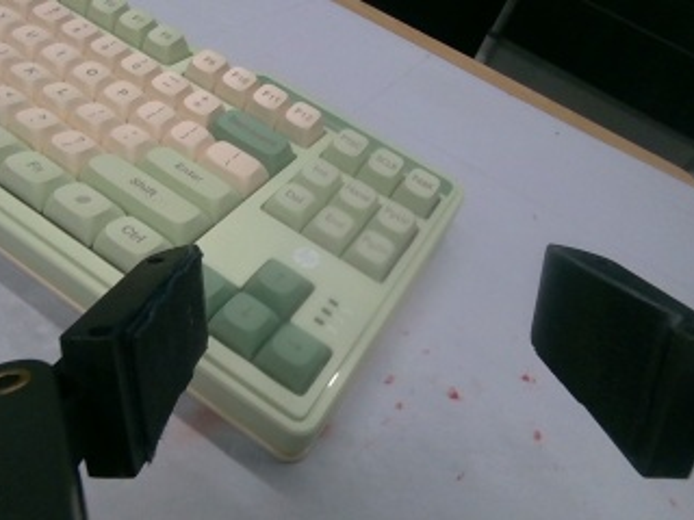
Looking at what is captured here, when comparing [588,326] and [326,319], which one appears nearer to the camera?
[588,326]

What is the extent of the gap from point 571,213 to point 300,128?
0.200 metres

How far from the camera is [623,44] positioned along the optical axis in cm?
137.5

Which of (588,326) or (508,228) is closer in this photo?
(588,326)

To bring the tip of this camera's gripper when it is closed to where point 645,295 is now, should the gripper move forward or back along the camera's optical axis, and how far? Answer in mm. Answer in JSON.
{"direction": "back", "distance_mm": 37}

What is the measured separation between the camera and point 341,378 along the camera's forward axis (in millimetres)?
155

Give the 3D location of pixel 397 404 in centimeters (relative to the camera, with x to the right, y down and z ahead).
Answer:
(1.9, 5.5, 18.1)

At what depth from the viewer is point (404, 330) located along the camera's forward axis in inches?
8.11

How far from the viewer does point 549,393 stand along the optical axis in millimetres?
208

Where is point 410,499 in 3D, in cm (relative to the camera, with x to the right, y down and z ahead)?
(2.1, 8.0, 15.8)

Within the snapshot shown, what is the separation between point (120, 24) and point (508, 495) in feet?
0.900

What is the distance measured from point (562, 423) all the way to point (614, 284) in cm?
14.2

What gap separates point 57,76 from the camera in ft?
0.662

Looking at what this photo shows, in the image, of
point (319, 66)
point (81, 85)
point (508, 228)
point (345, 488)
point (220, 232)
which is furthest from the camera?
point (319, 66)

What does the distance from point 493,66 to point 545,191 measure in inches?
56.25

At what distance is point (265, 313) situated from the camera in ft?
0.503

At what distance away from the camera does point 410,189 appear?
0.690ft

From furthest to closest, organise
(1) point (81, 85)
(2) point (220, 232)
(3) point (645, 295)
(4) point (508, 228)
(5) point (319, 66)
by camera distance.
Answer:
(5) point (319, 66) > (4) point (508, 228) > (1) point (81, 85) > (2) point (220, 232) > (3) point (645, 295)

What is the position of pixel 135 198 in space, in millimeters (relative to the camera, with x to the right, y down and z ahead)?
(-76, -22, 167)

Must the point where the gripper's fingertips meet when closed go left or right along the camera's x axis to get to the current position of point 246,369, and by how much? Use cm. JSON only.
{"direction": "left", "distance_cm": 3.7}

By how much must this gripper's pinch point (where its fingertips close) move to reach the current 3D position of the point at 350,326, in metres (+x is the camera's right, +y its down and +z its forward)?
(-0.004, 0.017, 0.055)

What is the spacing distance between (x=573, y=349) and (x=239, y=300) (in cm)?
10.1

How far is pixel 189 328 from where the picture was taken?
0.090 m

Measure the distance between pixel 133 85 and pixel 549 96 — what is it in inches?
63.10

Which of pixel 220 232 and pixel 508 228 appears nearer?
pixel 220 232

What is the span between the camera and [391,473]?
6.35 inches

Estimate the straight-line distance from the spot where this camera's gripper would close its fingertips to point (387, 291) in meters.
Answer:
0.071
